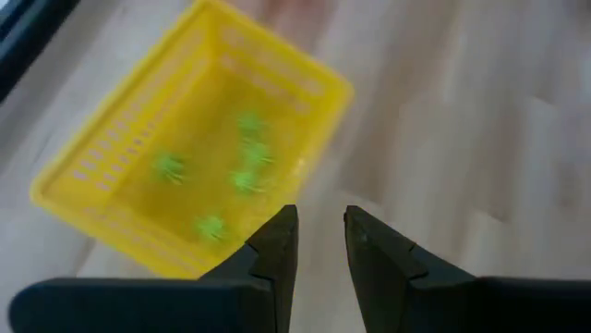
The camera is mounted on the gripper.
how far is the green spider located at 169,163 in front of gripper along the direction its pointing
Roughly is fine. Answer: 10 cm
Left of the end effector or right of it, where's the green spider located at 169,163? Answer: left
